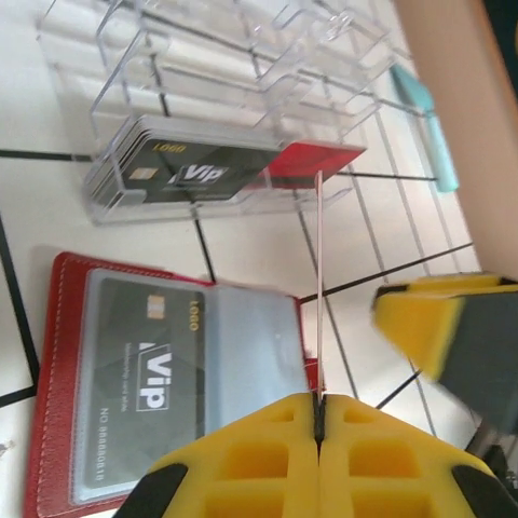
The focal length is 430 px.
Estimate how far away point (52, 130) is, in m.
0.199
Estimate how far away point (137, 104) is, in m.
0.240
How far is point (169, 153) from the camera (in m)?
0.191
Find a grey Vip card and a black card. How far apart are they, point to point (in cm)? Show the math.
Grey Vip card: at (140, 394), depth ≈ 18.8 cm
Black card: at (177, 172), depth ≈ 20.9 cm
Gap across the image ≈ 10.3 cm
Depth gap = 20.9 − 18.8 = 2.1 cm
Straight-line distance = √(gap across the image² + depth gap²) = √(10.3² + 2.1²) = 10.5 cm
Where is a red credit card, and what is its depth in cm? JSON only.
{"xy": [295, 169], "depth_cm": 29.0}
